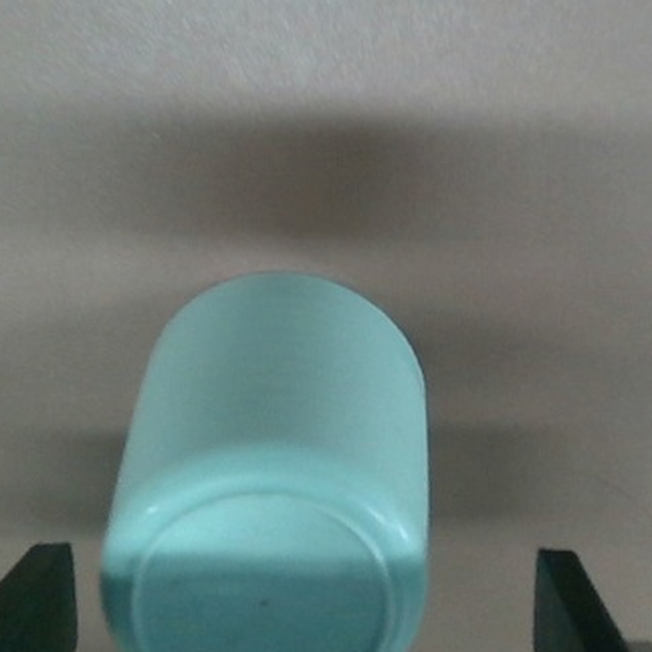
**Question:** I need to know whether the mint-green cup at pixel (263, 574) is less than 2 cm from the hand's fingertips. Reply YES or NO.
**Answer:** NO.

